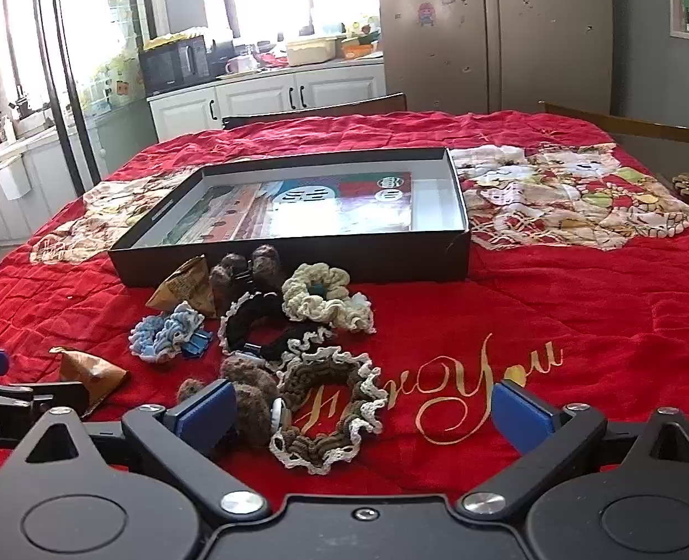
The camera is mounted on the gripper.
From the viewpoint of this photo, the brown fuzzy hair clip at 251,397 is 19.2 cm away.
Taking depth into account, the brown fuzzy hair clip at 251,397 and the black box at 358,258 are 14.6 cm apart.
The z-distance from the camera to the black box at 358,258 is 30.6 cm.
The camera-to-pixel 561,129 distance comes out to 61.4 cm.
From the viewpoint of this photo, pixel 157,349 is 25.3 cm away.
